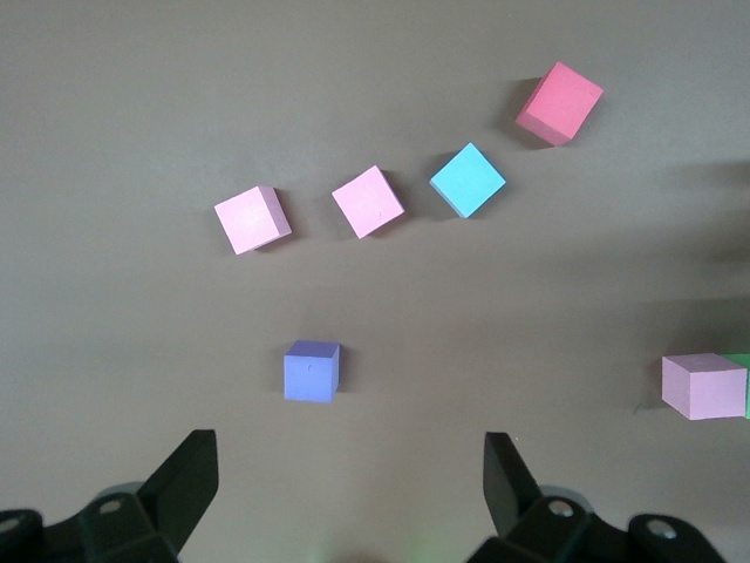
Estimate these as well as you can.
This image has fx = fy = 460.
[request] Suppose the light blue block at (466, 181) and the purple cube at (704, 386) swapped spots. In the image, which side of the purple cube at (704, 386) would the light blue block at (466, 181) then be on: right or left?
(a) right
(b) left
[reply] a
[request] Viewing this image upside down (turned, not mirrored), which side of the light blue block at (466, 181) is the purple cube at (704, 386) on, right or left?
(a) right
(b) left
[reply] b
